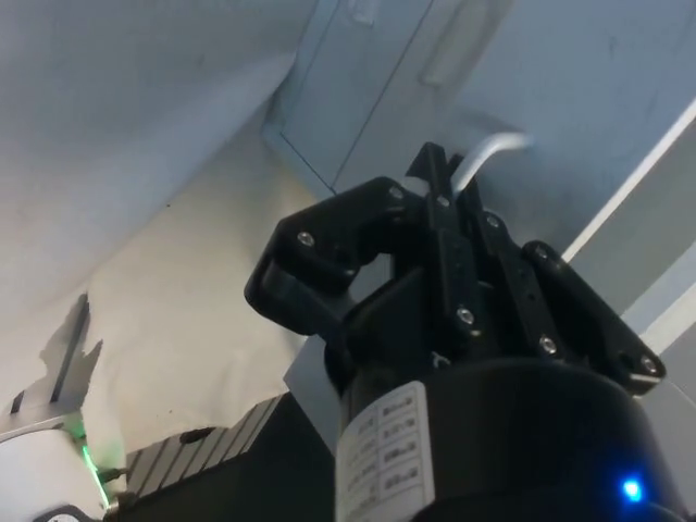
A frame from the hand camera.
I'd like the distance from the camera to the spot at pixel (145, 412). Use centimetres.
84.1 centimetres.
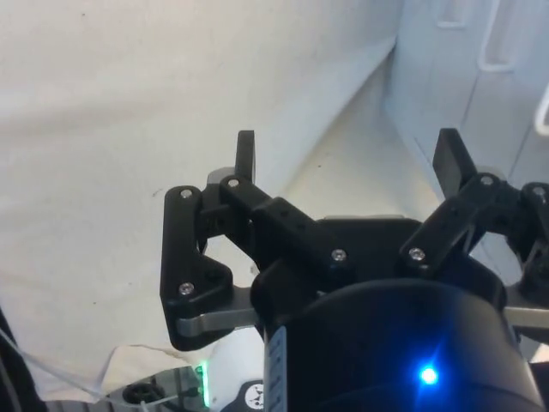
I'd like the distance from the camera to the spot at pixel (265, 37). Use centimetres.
52.5 centimetres.
